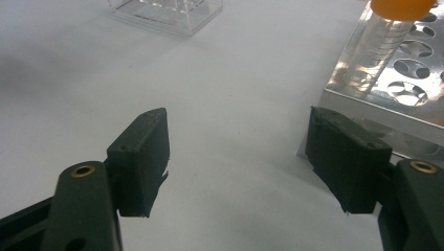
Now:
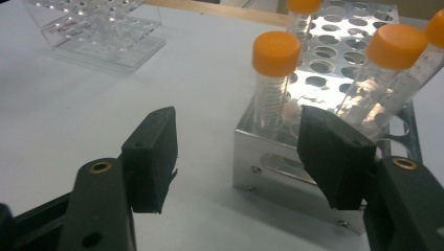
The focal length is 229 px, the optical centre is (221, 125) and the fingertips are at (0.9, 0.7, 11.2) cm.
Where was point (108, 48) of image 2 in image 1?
[168, 10]
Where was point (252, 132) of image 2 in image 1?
[343, 91]
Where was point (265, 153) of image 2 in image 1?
[353, 116]
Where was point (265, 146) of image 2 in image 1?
[356, 108]
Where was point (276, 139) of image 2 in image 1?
[372, 100]
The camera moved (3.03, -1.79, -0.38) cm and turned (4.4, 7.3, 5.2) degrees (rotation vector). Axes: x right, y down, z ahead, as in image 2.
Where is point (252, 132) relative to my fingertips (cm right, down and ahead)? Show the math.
Same point in image 1: (343, 91)
Lens distortion: small
Without the rotation = (343, 91) rotated by (-4.4, -7.3, -5.2) degrees = (304, 101)
Disparity in x = 304 − 252 = 52 px
Pixels from centre = 304 − 221 = 83 px
Depth = (focal length × move right − pixels from centre × move ahead) / disparity = (229 × 3.03 − 83 × (-0.38)) / 52 = (693.87 − (-31.54)) / 52 = 725.41 / 52 = 14.0 cm
Right of the camera = (x − centre x) × depth / focal length = (252 − 221) × 14.0 / 229 = 1.9 cm
Down from the camera = (y − centre y) × depth / focal length = (132 − 125) × 14.0 / 229 = 0.4 cm
From the fingertips = (right, down, depth) − fingertips = (1.9, 0.4, 14.0) − (0.9, 0.7, 11.2) = (1.0, -0.3, 2.8) cm
Between the fingers? no
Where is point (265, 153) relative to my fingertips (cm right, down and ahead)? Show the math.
Same point in image 1: (353, 116)
Lens distortion: small
Without the rotation = (353, 116) rotated by (-4.4, -7.3, -5.2) degrees = (316, 124)
Disparity in x = 316 − 265 = 51 px
Pixels from centre = 316 − 221 = 95 px
Depth = (focal length × move right − pixels from centre × move ahead) / disparity = (229 × 3.03 − 95 × (-0.38)) / 51 = (693.87 − (-36.1)) / 51 = 729.97 / 51 = 14.3 cm
Right of the camera = (x − centre x) × depth / focal length = (265 − 221) × 14.3 / 229 = 2.7 cm
Down from the camera = (y − centre y) × depth / focal length = (153 − 125) × 14.3 / 229 = 1.7 cm
From the fingertips = (right, down, depth) − fingertips = (2.7, 1.7, 14.3) − (0.9, 0.7, 11.2) = (1.8, 1.0, 3.1) cm
Between the fingers? no
